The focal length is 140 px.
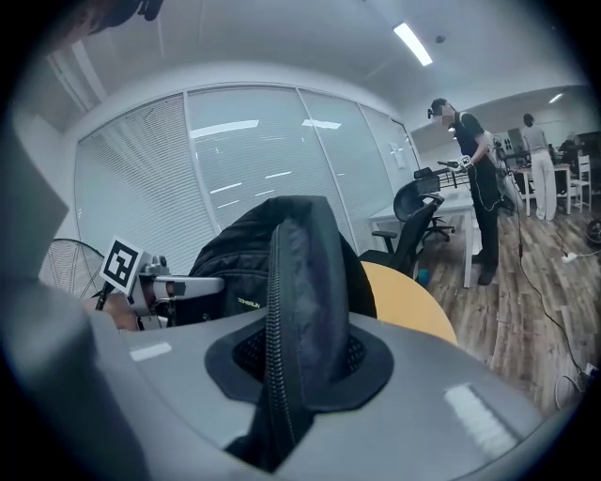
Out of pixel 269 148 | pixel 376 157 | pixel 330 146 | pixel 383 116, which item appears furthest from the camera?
pixel 383 116

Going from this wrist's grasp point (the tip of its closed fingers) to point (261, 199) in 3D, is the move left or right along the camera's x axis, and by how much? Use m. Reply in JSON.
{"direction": "left", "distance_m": 0.287}

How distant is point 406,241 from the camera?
1.968ft

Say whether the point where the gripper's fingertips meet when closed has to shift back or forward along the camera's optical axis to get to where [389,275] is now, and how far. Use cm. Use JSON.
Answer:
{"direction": "forward", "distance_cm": 33.8}

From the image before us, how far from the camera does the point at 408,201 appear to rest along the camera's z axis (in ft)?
2.029

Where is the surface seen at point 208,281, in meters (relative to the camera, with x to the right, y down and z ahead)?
(-0.129, 0.062, 0.171)

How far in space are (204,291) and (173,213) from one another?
0.903 metres

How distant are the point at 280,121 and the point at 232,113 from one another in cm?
41.7

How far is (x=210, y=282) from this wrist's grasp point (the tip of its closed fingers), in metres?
0.138

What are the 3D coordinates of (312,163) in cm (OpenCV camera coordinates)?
(9.2, -65.7, 119.2)

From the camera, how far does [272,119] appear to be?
102.1 centimetres

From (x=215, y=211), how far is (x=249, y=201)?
0.240m

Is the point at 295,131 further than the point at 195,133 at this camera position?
Yes

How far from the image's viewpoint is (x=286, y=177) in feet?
3.546

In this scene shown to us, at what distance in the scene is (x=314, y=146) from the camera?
1.206 m

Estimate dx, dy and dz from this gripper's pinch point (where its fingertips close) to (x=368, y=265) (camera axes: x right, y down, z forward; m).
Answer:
(0.293, 0.070, 0.465)

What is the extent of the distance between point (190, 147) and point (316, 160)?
1039 mm

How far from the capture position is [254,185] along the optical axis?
96.8 cm

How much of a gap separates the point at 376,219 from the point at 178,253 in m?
1.750

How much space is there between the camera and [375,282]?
44.8 centimetres

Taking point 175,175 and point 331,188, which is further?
point 331,188

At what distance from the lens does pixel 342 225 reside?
133.2cm

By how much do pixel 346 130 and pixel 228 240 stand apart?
1898 millimetres

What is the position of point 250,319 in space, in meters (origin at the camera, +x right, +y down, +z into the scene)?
(-0.031, 0.050, 0.076)

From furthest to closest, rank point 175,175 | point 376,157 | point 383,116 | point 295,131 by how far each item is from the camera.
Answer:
point 383,116, point 376,157, point 295,131, point 175,175

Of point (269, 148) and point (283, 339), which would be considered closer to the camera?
point (283, 339)

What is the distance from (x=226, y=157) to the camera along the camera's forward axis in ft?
2.849
